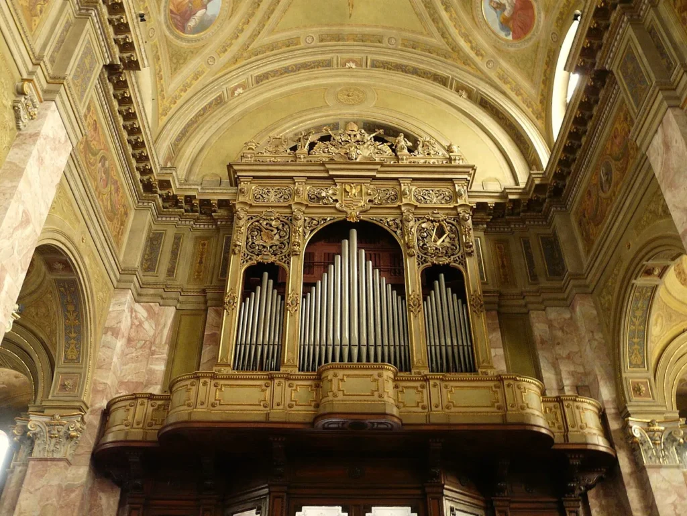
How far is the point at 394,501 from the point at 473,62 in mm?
12063

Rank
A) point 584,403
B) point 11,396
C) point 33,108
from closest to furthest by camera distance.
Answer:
point 33,108 → point 584,403 → point 11,396

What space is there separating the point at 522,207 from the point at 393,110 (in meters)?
5.04

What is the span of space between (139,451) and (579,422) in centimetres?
765

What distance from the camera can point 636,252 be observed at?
11695mm

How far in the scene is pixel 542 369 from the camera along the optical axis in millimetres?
13250

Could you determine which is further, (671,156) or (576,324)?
(576,324)

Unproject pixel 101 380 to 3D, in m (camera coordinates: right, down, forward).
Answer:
(-4.60, 2.33, 12.30)

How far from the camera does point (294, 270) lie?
44.0ft

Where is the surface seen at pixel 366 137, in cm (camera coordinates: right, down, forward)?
(58, -300, 1612)

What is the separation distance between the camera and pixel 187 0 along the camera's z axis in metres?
16.5

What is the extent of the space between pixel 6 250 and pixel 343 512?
6.69 m

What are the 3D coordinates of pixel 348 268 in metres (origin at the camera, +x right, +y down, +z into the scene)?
(0.11, 0.22, 13.76)

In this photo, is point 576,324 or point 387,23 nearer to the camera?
point 576,324

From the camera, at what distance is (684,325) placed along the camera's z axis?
1415 centimetres

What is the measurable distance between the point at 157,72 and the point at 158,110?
3.10 feet

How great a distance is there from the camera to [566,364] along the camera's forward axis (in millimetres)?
13203

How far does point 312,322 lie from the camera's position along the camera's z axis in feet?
41.8

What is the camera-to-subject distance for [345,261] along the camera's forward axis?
45.6ft

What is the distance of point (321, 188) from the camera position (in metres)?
14.9

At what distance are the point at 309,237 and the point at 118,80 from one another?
495 cm

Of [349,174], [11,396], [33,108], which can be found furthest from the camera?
[11,396]
